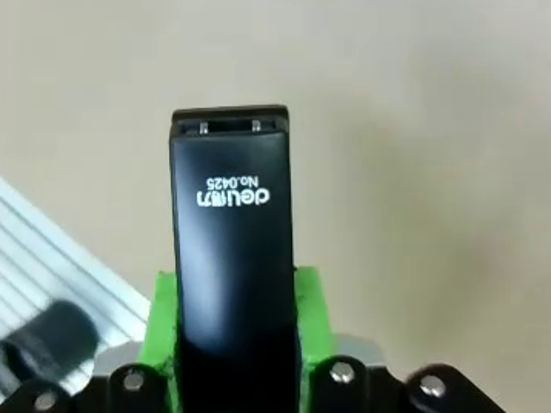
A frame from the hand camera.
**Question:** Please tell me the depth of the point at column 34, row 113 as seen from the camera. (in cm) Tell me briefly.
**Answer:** Around 35.1 cm.

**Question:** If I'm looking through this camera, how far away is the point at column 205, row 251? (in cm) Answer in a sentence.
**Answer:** It's about 12.4 cm away.

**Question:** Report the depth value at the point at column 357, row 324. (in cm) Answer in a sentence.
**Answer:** The camera is 32.9 cm from the point at column 357, row 324.

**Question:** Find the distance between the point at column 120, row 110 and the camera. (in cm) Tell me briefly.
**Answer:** About 33.2 cm.

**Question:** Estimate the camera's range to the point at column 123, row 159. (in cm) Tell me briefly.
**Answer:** 34.1 cm from the camera.

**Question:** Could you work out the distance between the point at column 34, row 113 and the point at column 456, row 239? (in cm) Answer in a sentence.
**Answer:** The distance is about 28.0 cm.

